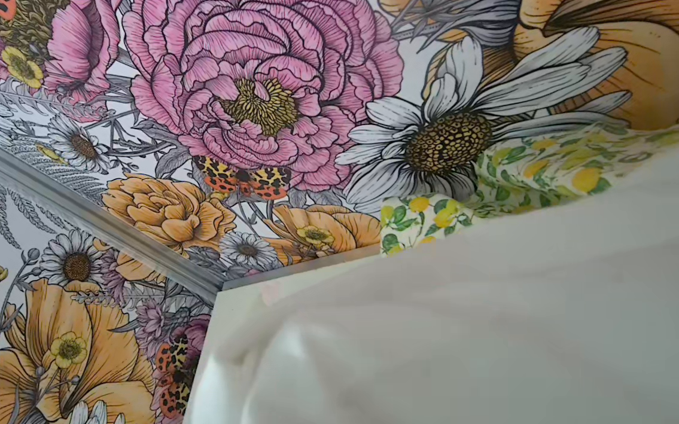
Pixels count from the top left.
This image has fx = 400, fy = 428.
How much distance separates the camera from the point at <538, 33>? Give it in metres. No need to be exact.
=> 0.39
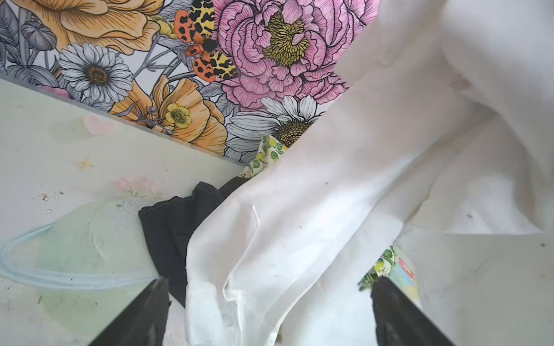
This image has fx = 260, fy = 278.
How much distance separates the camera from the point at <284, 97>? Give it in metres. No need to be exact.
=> 0.58
